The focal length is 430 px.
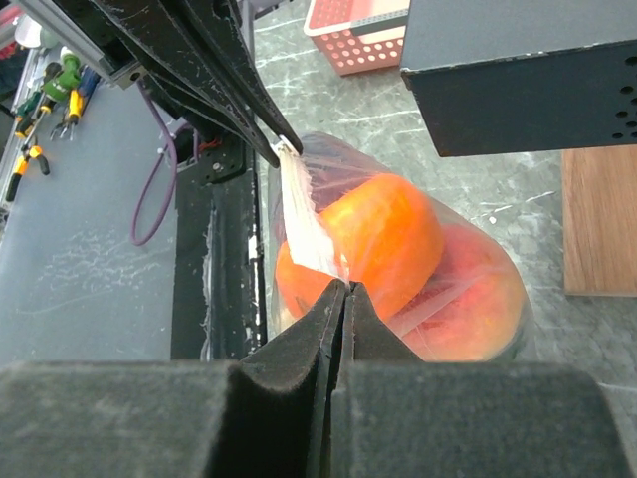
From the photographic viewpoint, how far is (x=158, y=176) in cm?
66.8

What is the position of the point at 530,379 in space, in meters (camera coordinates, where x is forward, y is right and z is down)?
(0.031, 0.016, 0.011)

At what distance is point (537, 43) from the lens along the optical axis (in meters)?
0.099

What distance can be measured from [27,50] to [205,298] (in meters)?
1.219

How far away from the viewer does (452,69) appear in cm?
11.0

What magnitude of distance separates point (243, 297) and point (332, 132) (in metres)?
0.231

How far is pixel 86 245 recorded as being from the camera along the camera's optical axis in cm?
67.5

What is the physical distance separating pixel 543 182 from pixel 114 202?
1.975 feet

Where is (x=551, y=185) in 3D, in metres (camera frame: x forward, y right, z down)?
(0.391, 0.223, -0.051)

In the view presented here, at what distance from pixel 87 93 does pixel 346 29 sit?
1.994ft

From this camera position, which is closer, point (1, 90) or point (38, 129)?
point (38, 129)

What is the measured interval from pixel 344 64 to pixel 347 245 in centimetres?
45.5

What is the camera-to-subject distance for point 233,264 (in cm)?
52.8

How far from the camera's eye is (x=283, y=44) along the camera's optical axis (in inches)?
26.86

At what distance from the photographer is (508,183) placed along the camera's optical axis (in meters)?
0.413

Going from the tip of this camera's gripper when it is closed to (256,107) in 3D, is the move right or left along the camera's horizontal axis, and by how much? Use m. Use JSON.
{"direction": "left", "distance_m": 0.041}

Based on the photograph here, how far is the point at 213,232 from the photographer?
563 mm

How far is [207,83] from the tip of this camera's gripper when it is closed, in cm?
12.3

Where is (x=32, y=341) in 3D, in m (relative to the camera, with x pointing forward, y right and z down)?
(0.636, -0.393, 0.141)

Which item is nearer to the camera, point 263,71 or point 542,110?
point 542,110

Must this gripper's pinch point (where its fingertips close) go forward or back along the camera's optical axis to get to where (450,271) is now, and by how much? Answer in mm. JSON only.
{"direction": "forward", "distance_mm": 46}

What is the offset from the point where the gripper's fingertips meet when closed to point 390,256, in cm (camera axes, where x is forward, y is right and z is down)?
(2.6, 2.0, -1.1)

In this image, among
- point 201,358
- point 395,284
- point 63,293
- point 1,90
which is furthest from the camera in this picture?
point 1,90

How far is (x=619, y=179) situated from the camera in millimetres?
352

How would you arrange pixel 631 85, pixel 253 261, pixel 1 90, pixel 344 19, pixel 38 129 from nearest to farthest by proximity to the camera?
pixel 631 85 < pixel 253 261 < pixel 344 19 < pixel 38 129 < pixel 1 90

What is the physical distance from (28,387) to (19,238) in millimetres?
874

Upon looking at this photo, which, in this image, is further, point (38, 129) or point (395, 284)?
point (38, 129)
